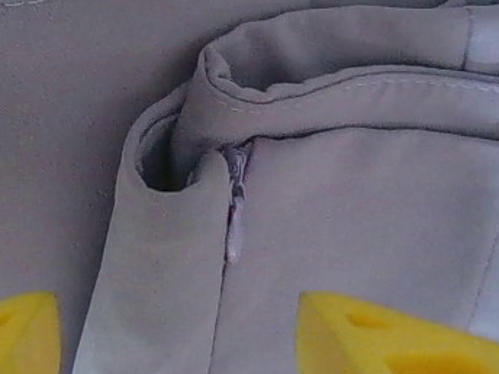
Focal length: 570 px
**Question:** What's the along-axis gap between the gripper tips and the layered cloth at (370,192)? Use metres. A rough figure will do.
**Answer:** The layered cloth at (370,192) is 0.05 metres ahead.

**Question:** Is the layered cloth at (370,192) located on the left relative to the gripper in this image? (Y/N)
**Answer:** N

